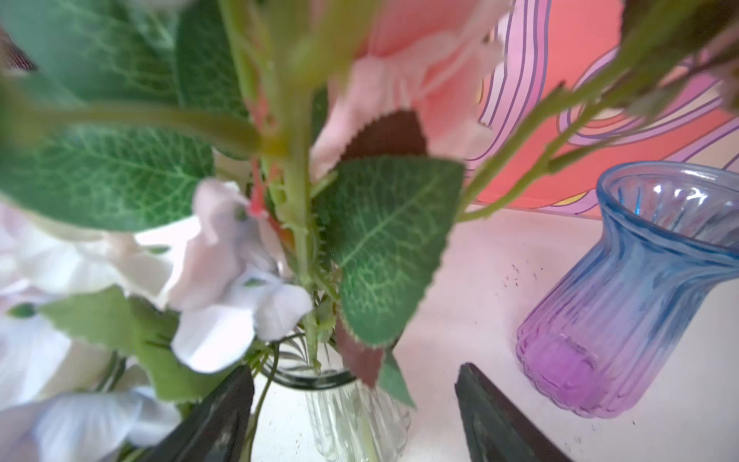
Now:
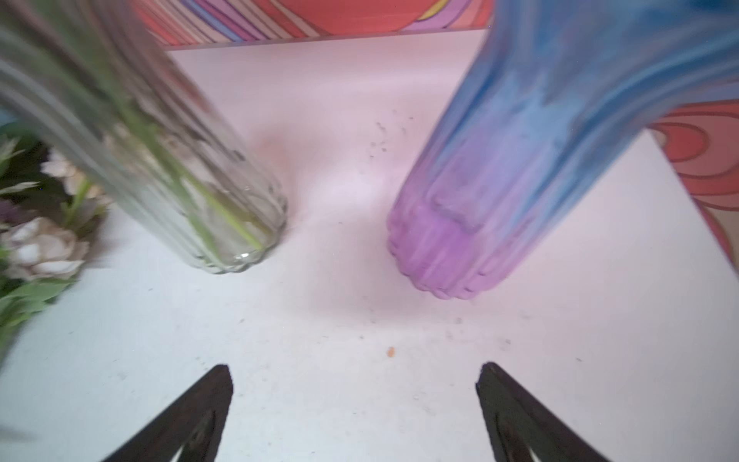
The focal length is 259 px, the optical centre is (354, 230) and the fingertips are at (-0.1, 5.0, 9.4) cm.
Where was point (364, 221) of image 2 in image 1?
[496, 329]
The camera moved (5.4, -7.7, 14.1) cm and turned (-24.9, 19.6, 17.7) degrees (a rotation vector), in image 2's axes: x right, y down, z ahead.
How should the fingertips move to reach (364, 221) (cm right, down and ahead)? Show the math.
In image 1: (496, 329)
Lens distortion: small, but non-square pixels can throw off triangulation
Depth by eye ≈ 26.0 cm
Right of the camera = (x − centre x) × depth / focal length = (364 − 354) × 26.0 / 259 = 1.0 cm
Down from the camera = (y − centre y) × depth / focal length = (221 − 230) × 26.0 / 259 = -0.9 cm
From the fingertips = (right, down, depth) − fingertips = (1.0, -0.9, 26.0) − (-0.1, 5.0, 9.4) = (1.1, -5.9, 16.6) cm
If I closed now, would that point be between the fingertips? no
